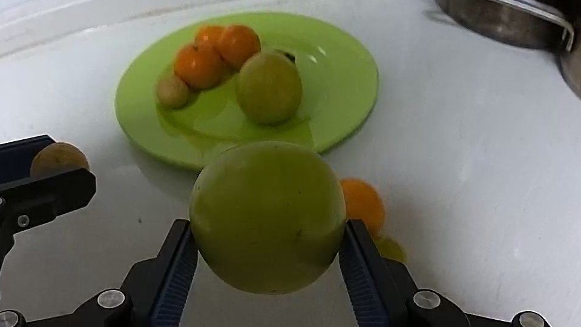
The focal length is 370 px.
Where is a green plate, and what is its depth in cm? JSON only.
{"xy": [338, 69], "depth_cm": 31.5}
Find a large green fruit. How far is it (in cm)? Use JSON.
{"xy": [267, 212], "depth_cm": 9.8}
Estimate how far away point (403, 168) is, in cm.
24.6
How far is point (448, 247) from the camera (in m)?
0.196
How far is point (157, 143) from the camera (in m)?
0.256
